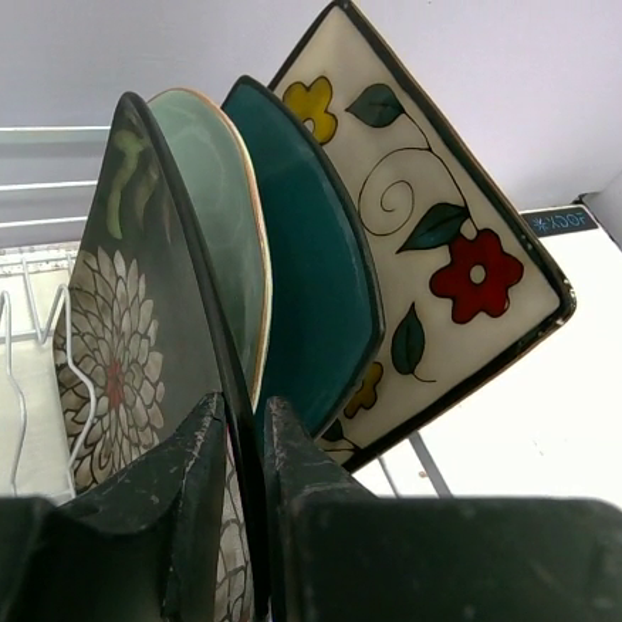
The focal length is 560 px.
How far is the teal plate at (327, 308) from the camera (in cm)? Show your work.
Real span ≈ 14.2 cm
Opposite edges: (290, 112), (329, 422)
Apparent span = √((329 - 290)² + (422 - 112)²) = 312 px
Depth = focal length · real span / apparent span = 560 · 14.2 / 312 = 25.5 cm
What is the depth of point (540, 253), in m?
0.21
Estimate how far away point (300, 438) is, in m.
0.11
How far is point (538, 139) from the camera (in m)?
0.53
